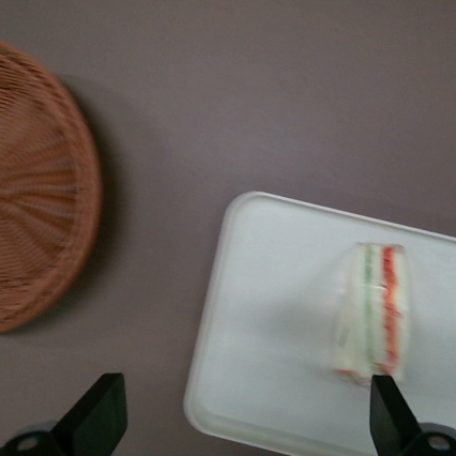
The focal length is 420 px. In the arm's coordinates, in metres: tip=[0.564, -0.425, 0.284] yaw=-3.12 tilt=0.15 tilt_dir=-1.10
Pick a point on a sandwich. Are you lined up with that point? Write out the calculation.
Sandwich: at (370, 310)
Spot straight below the gripper: (287, 288)
Error right in the image ~ 0.078 m
Error up in the image ~ -0.014 m
Image right, in the arm's axes = (cos(yaw), sin(yaw)) = (cos(-3.12), sin(-3.12)) = (-1.000, -0.022)
Image up, in the arm's axes = (-sin(yaw), cos(yaw)) = (0.022, -1.000)
Move = error right * image right + error up * image up = 0.078 * (-1.000, -0.022) + (-0.014) * (0.022, -1.000) = (-0.078, 0.012) m
Goal = tip + move = (0.564, -0.425) + (-0.078, 0.012) = (0.486, -0.413) m
Length of the move = sqrt((-0.078)**2 + 0.012**2) = 0.079 m
Lined up (within 0.02 m)? 0.079 >= 0.02, so no
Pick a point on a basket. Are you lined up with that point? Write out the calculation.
Basket: at (1, 182)
Spot straight below the gripper: (287, 288)
Error right in the image ~ -0.300 m
Error up in the image ~ 0.115 m
Image right, in the arm's axes = (cos(yaw), sin(yaw)) = (cos(-3.12), sin(-3.12)) = (-1.000, -0.022)
Image up, in the arm's axes = (-sin(yaw), cos(yaw)) = (0.022, -1.000)
Move = error right * image right + error up * image up = -0.300 * (-1.000, -0.022) + 0.115 * (0.022, -1.000) = (0.303, -0.108) m
Goal = tip + move = (0.564, -0.425) + (0.303, -0.108) = (0.867, -0.533) m
Length of the move = sqrt(0.303**2 + (-0.108)**2) = 0.322 m
Lined up (within 0.02 m)? 0.322 >= 0.02, so no
